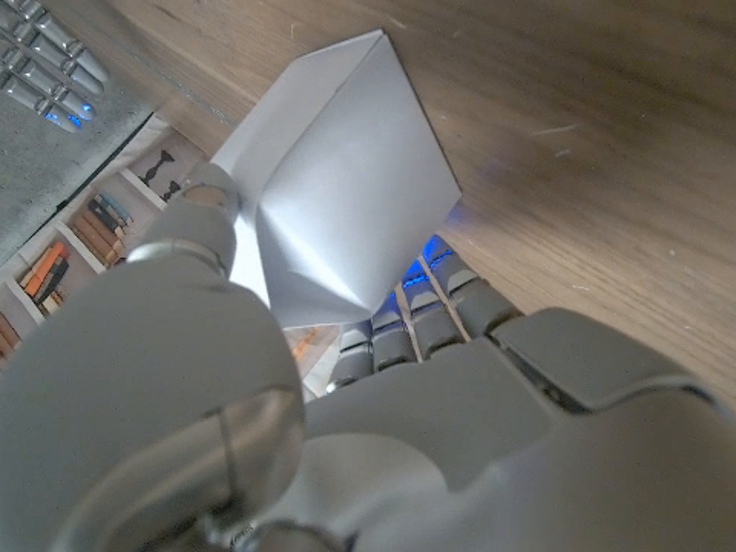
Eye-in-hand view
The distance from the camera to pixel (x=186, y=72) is 0.349 m.
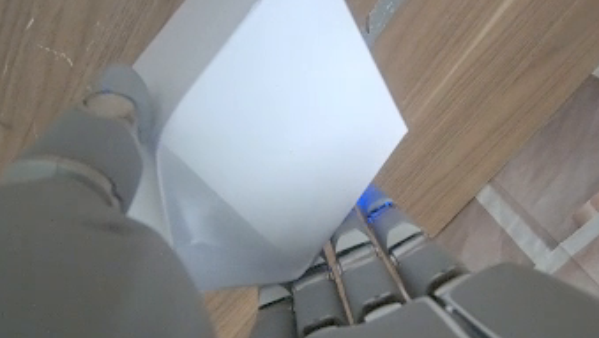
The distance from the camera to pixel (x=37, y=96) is 0.266 m.
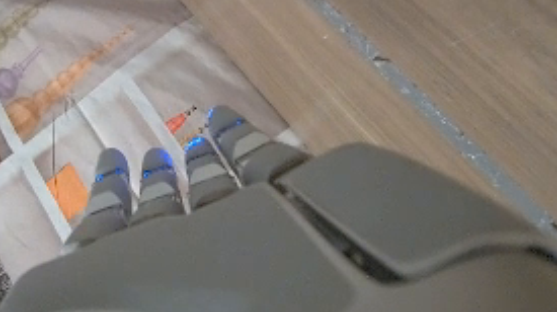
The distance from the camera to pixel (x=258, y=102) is 0.536 m.
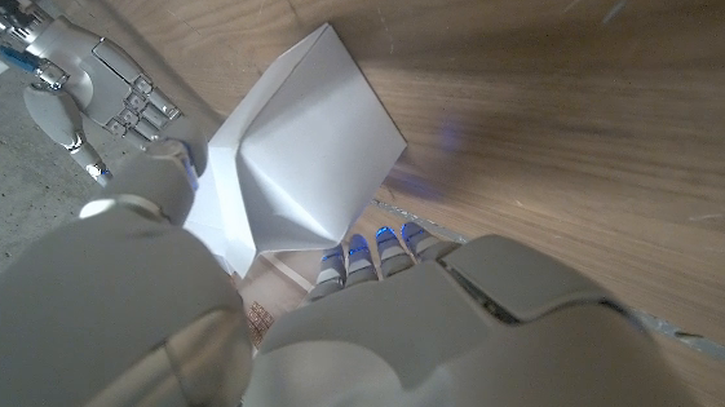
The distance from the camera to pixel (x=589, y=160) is 0.116 m.
